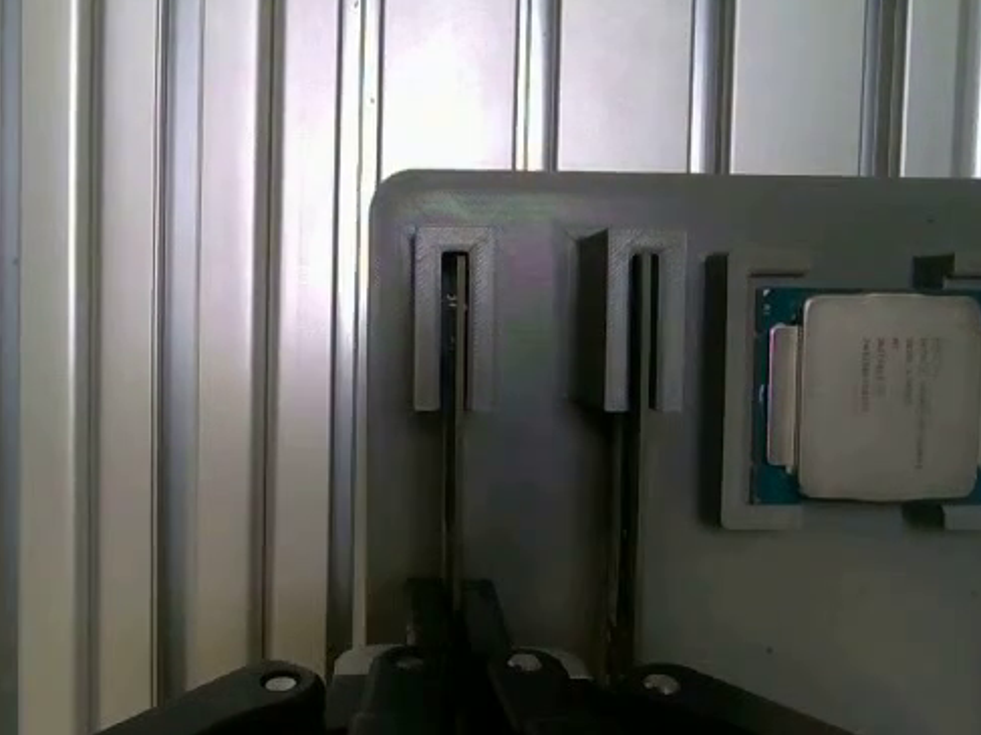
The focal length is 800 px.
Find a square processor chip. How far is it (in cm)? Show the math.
Pixel: (881, 381)
Edges: (879, 501), (881, 292)
Size in the image = sqrt((881 - 879)^2 + (501 - 292)^2) = 209 px
Physical size: about 4.2 cm
Distance = focal length * physical size / size in the image = 800 * 4.2 / 209 = 16.1 cm
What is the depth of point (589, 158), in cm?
17.5
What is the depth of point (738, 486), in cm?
16.1
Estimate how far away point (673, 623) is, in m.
0.172
